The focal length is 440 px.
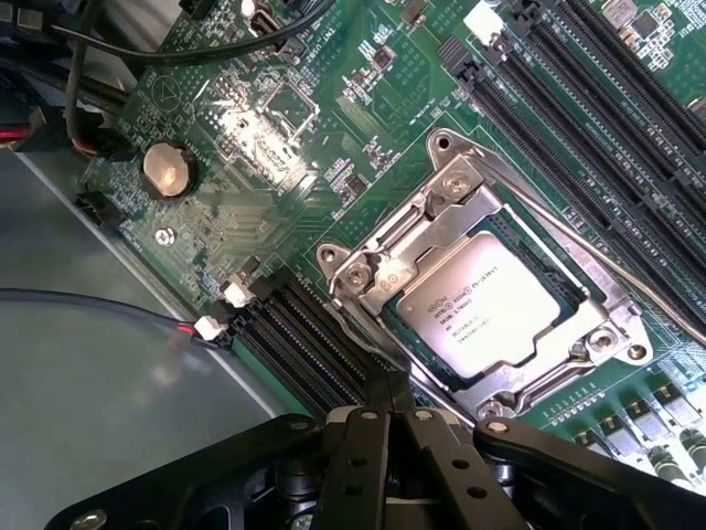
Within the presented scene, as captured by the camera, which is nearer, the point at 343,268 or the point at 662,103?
the point at 662,103

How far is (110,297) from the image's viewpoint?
16.5cm

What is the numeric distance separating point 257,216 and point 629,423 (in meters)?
0.15

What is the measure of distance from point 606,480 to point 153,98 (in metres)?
0.18

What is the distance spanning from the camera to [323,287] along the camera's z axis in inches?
6.64

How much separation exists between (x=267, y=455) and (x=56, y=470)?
0.07 metres

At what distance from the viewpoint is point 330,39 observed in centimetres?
14.2

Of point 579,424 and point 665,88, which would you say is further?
point 579,424

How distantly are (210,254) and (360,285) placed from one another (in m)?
0.07

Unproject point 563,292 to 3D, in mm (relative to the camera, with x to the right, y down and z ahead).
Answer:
(69, 7, 142)

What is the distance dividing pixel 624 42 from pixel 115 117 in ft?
0.60

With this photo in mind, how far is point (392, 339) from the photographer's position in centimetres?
16.3

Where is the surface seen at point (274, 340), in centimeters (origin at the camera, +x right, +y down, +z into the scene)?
(-3.2, 2.9, 17.7)

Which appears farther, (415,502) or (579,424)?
(579,424)

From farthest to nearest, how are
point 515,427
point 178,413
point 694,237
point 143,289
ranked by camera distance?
point 143,289 → point 178,413 → point 694,237 → point 515,427

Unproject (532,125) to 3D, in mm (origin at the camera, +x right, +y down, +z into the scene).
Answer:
(55, -44, 132)

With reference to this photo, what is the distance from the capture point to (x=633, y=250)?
0.435 ft

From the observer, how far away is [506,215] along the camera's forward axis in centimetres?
13.9

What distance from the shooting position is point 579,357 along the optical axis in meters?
0.15

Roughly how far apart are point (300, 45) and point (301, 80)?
0.01 meters

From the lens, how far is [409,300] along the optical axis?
153mm

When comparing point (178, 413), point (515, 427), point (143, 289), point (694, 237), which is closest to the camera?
point (515, 427)

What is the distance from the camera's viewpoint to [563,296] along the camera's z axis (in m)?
0.14
